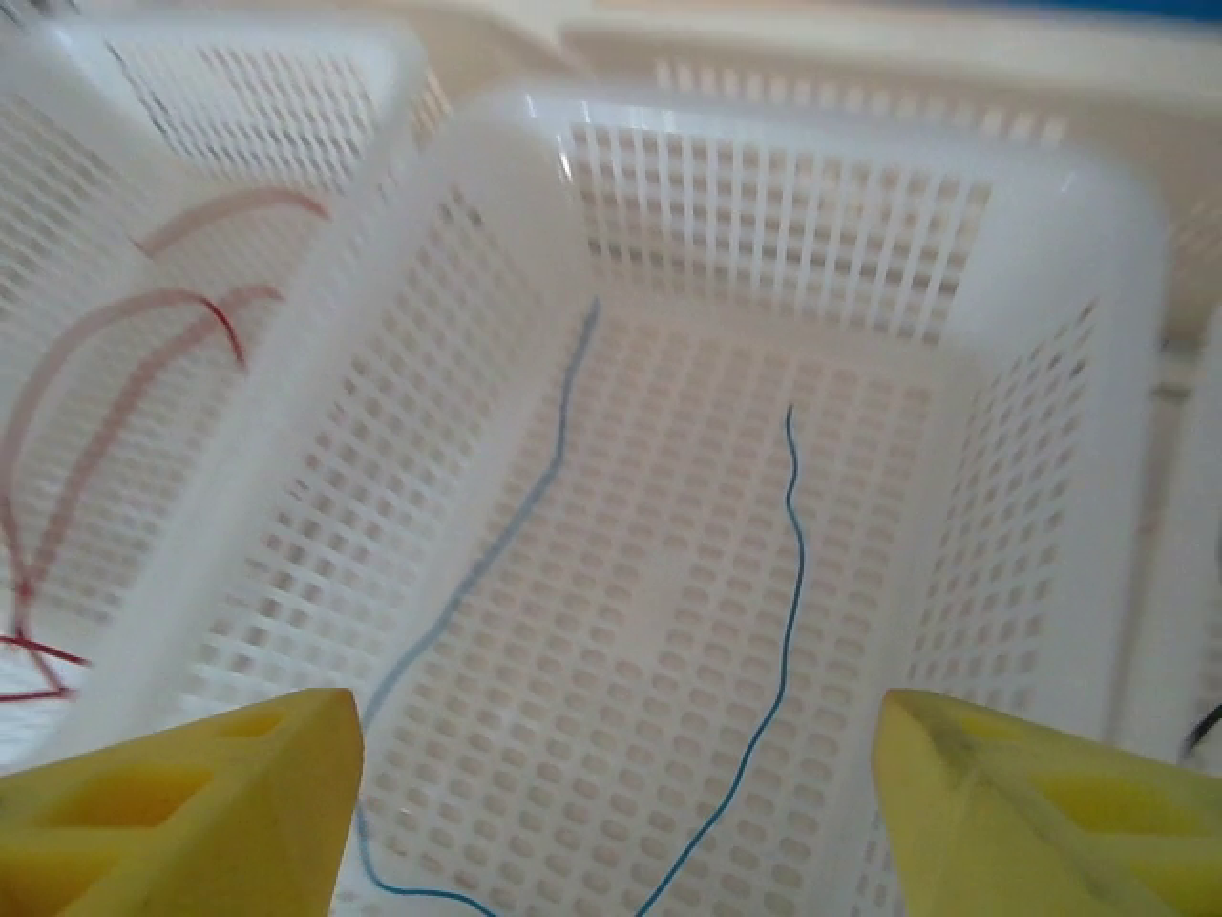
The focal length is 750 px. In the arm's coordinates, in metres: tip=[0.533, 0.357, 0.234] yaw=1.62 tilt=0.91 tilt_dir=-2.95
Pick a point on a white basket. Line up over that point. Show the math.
White basket: pixel (944, 295)
Where the gripper would land: (712, 775)
Offset right in the image ≈ 0.104 m
Offset up in the image ≈ 0.177 m
Image right, in the arm's axes = (cos(yaw), sin(yaw)) = (cos(1.62), sin(1.62)) = (-0.049, 0.999)
Image up, in the arm's axes = (-sin(yaw), cos(yaw)) = (-0.999, -0.049)
Move = offset right × image right + offset up × image up = 0.104 × (-0.049, 0.999) + 0.177 × (-0.999, -0.049) = (-0.182, 0.095) m
Goal = tip + move = (0.533, 0.357) + (-0.182, 0.095) = (0.351, 0.452) m
Length of the move = √((-0.182)² + 0.095²) = 0.205 m
Lined up before moving (within 0.02 m)? 0.205 ≥ 0.02, so no
